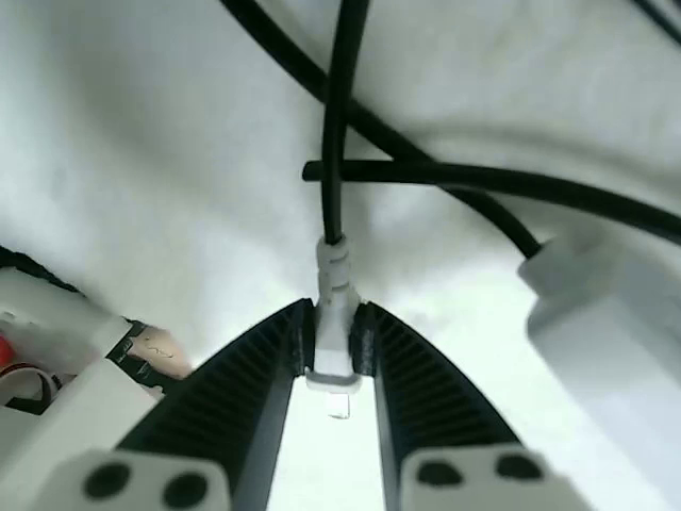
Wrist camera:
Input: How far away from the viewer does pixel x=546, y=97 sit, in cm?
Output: 8.9 centimetres
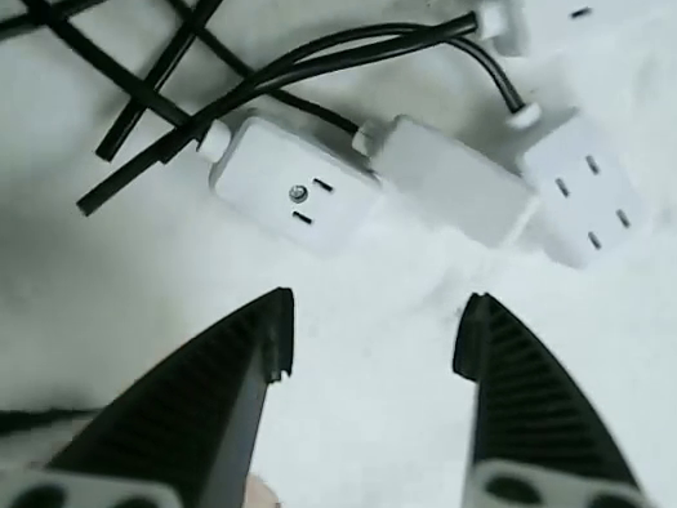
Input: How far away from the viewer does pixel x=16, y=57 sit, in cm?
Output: 17.1 centimetres
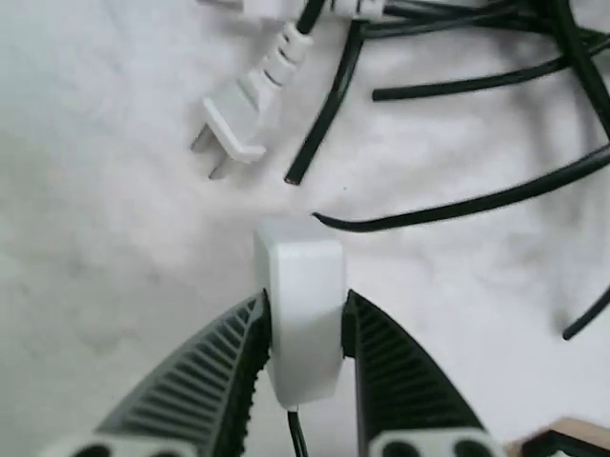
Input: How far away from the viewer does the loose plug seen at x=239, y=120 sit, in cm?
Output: 13.5 centimetres
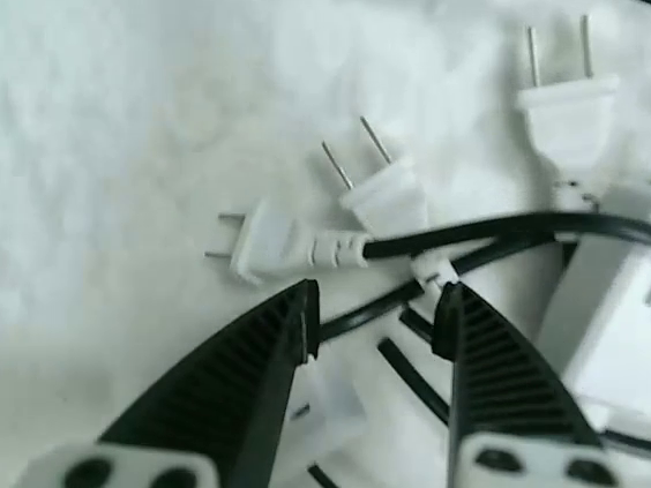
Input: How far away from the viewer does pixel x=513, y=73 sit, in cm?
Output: 13.5 centimetres
